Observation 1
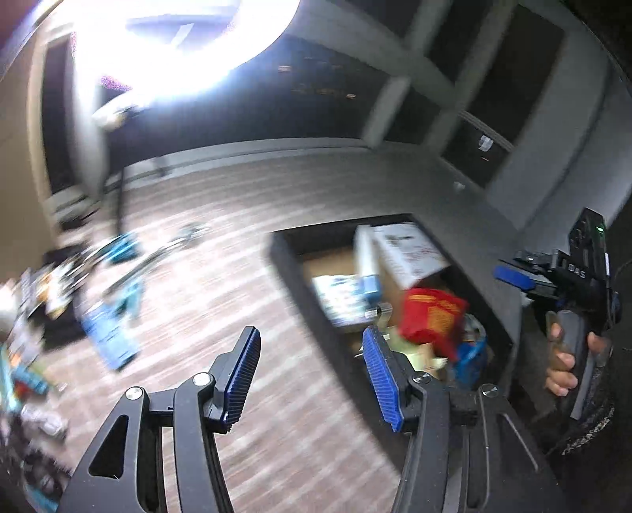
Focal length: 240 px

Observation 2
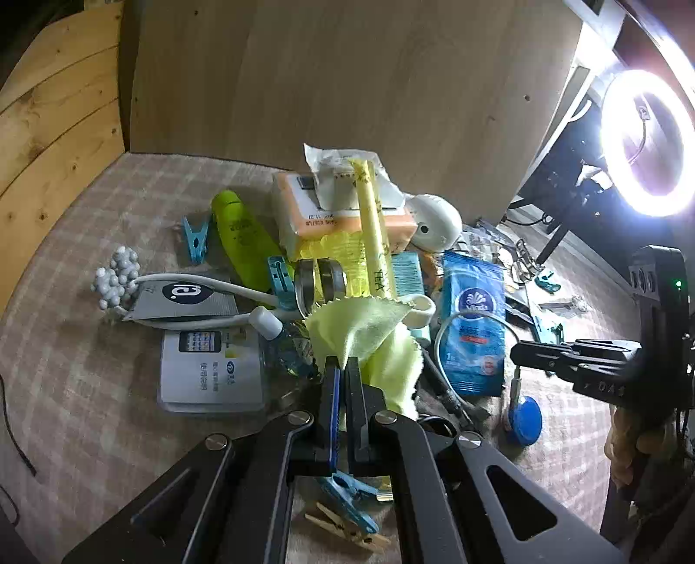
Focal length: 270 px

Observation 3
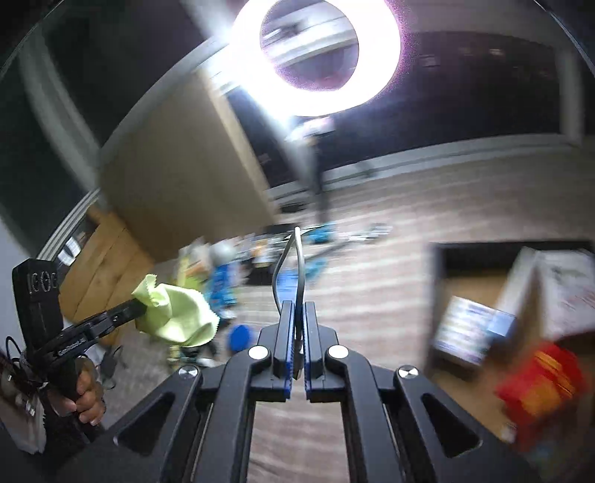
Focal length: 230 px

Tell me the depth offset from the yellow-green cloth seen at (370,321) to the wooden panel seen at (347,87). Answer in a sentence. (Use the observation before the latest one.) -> The wooden panel seen at (347,87) sits deeper in the scene than the yellow-green cloth seen at (370,321), by 9.6 cm.
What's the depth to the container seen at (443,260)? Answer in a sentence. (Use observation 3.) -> The camera is separated from the container seen at (443,260) by 27.1 cm.
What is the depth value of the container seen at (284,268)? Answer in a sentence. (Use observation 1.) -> The camera depth at the container seen at (284,268) is 29.9 cm.
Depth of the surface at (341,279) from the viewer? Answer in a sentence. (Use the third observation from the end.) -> Measured from the camera, the surface at (341,279) is 31.2 cm away.
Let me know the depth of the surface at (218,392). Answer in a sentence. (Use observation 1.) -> The surface at (218,392) sits 6.8 cm from the camera.
